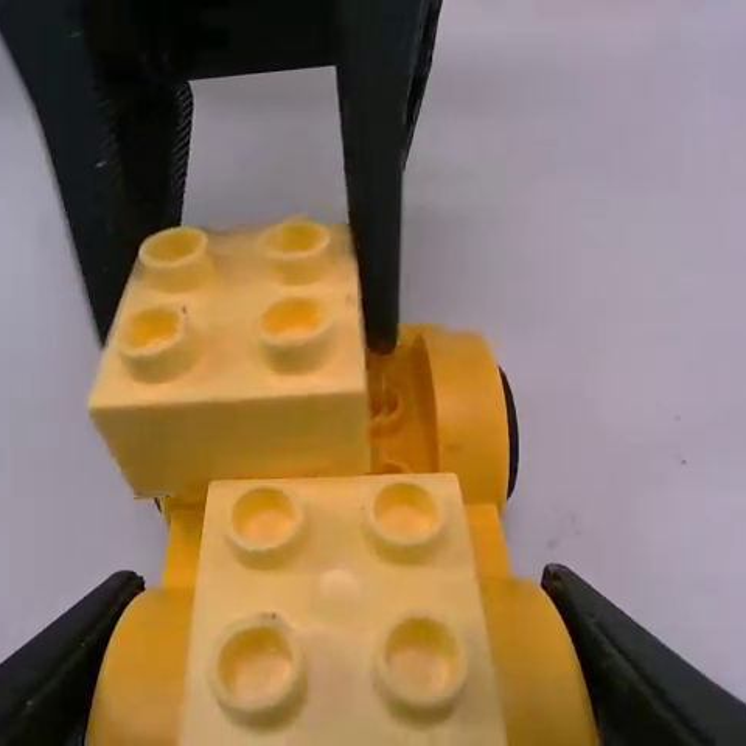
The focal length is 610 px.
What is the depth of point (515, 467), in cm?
11.0
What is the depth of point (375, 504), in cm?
7.1
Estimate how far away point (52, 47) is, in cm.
8.0
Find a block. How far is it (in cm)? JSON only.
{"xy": [338, 617], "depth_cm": 6.3}
